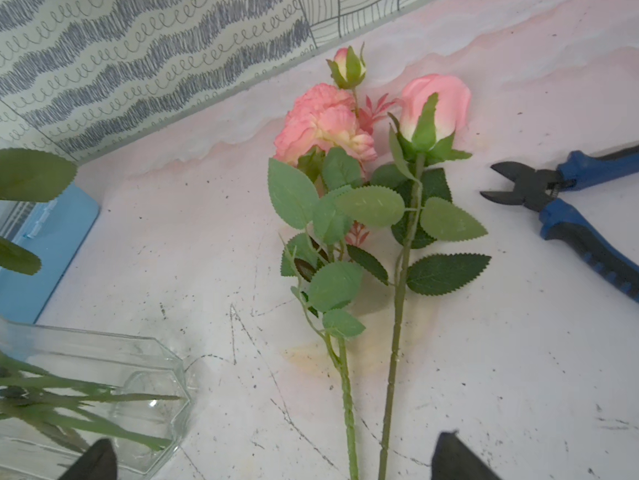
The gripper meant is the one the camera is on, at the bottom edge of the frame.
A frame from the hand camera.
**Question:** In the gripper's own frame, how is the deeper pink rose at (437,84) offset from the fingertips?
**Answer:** Right 4.8 inches, up 2.6 inches and forward 9.1 inches.

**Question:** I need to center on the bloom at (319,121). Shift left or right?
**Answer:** Right.

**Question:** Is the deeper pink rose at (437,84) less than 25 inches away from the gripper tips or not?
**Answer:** Yep.

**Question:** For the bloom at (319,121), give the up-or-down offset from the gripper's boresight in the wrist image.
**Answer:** Up 1.7 inches.

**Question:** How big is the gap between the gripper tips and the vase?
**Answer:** 7.5 inches.

